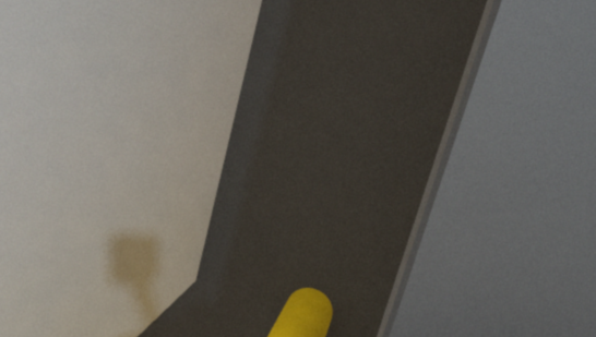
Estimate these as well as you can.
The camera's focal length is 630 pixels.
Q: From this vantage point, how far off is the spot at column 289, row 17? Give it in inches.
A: 44.4 inches
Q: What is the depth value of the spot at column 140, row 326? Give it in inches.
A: 37.9 inches
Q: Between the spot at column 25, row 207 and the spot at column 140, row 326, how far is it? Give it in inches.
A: 18.7 inches
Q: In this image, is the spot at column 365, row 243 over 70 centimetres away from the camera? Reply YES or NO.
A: YES
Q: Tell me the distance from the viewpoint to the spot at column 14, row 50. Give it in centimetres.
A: 46.7 centimetres
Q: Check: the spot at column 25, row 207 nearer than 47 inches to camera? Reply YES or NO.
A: YES
